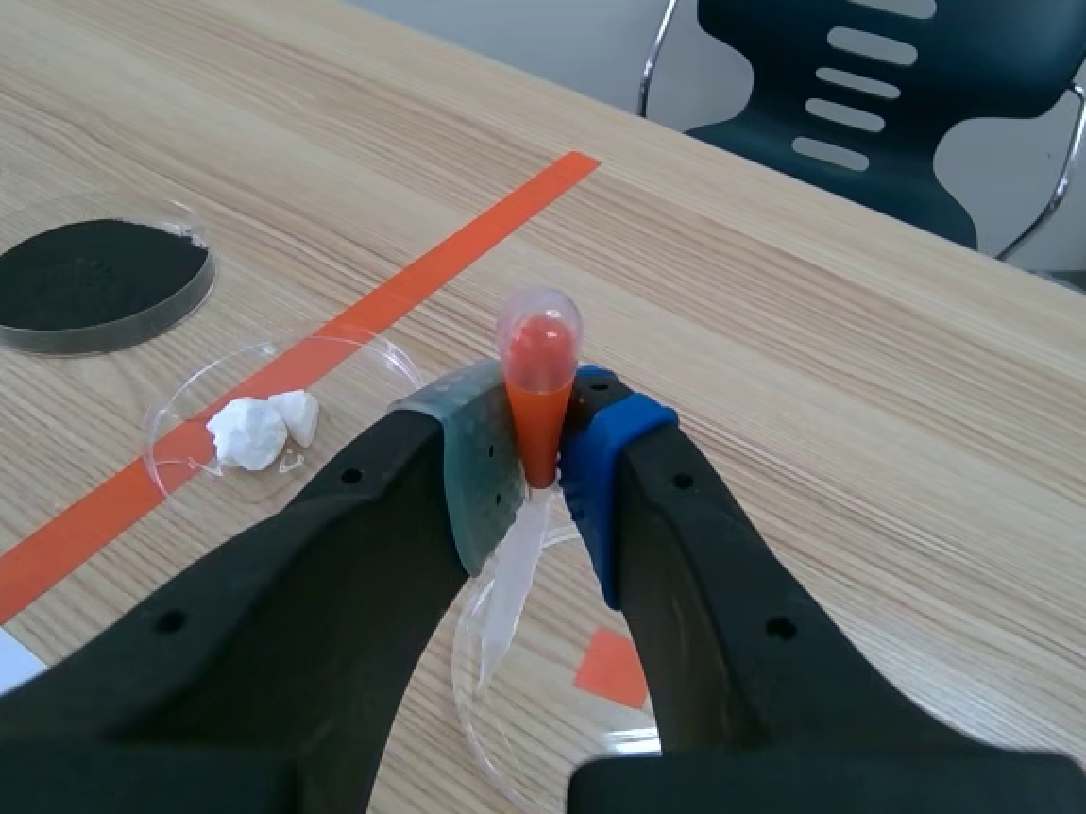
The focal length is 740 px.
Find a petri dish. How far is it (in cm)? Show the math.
Position in the image: (357, 373)
Edges: (166, 500), (358, 332)
Size in pixels = sqrt((358 - 166)^2 + (500 - 332)^2) = 255 px
Actual size ≈ 9.1 cm
Depth = focal length * actual size / size in pixels = 740 * 9.1 / 255 = 26.4 cm
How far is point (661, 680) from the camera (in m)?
0.08
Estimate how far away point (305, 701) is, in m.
0.07
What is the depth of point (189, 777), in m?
0.04
